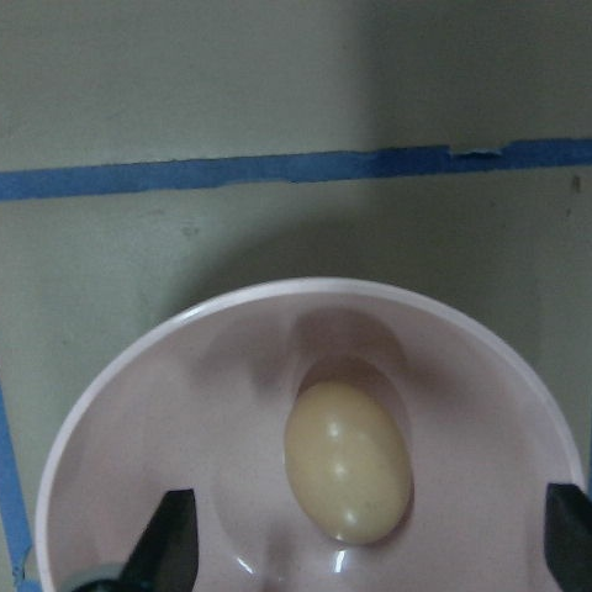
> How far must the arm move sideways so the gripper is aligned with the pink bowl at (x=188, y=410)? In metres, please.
0.06 m to the left
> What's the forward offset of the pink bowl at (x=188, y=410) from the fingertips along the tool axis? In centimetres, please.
4 cm
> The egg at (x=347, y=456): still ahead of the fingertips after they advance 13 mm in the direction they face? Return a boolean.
true
